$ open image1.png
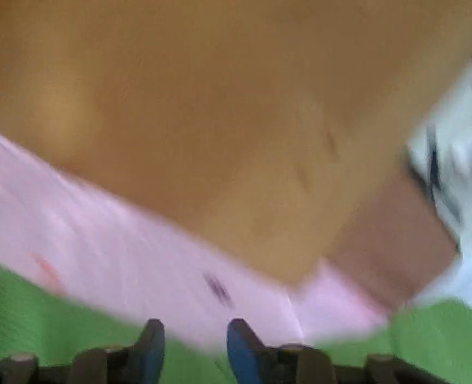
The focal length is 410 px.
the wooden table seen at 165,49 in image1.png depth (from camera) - 15.6 in
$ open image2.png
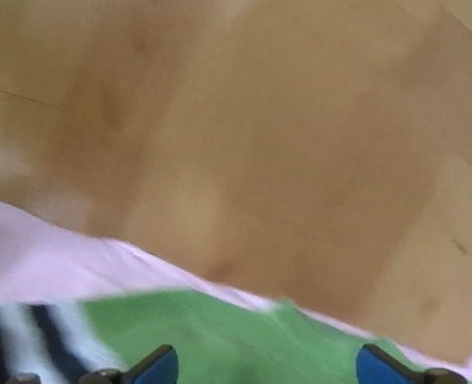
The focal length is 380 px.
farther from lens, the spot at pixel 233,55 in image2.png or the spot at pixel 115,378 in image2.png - the spot at pixel 233,55 in image2.png
